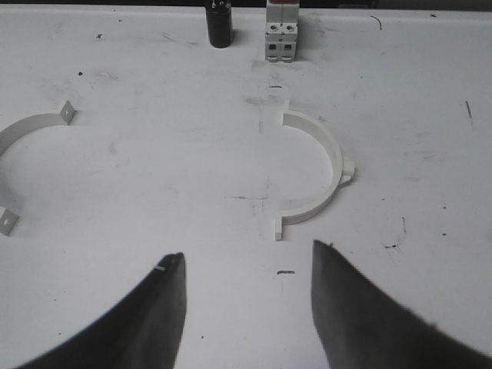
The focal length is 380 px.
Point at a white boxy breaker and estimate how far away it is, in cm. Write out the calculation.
Pixel: (282, 32)
Endpoints: (266, 30), (297, 31)
Apparent size = √((297 − 266)² + (31 − 30)²) = 31 px
Actual size ≈ 3.4 cm
Distance = focal length × actual size ÷ apparent size = 380 × 3.4 ÷ 31 = 41.7 cm
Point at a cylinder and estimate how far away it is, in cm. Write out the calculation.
Pixel: (219, 21)
Endpoints: (208, 24), (231, 23)
Apparent size = √((231 − 208)² + (24 − 23)²) = 23 px
Actual size ≈ 2.8 cm
Distance = focal length × actual size ÷ apparent size = 380 × 2.8 ÷ 23 = 46.3 cm
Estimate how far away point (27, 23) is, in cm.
50.8
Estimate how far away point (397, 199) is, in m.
0.364
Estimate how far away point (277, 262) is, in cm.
33.9
